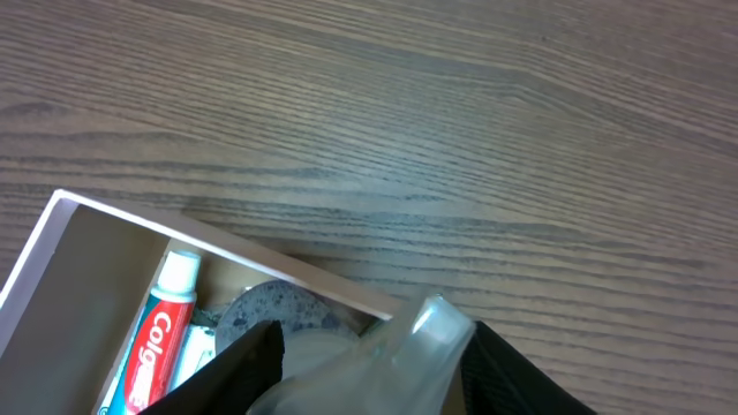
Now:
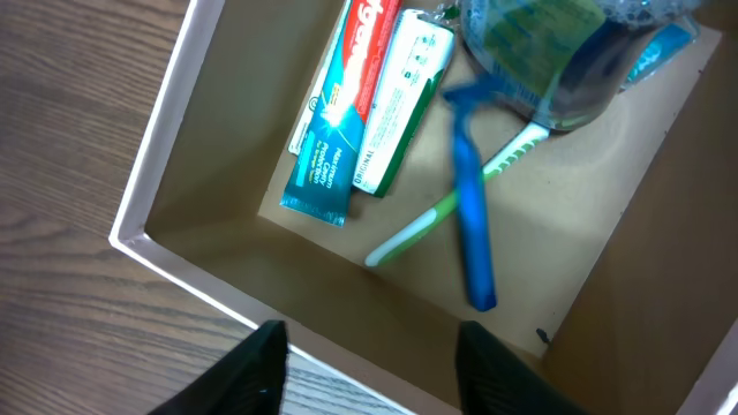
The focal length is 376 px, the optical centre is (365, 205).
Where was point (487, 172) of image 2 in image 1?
out of view
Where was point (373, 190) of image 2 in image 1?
out of view
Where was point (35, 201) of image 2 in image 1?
out of view
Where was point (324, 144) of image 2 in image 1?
out of view
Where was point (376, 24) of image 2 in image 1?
[156, 360]
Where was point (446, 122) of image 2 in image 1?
hidden
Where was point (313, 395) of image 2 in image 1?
out of view
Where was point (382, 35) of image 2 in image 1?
[163, 366]
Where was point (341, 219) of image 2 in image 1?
out of view
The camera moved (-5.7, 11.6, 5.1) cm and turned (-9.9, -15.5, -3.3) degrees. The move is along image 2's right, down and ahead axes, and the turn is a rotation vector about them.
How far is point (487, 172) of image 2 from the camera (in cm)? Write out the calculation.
Same point in image 1: out of view, so can't triangulate
Depth by eye ≈ 19.5 cm
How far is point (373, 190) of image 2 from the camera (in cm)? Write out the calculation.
Same point in image 1: out of view, so can't triangulate
Depth by eye ≈ 18.9 cm
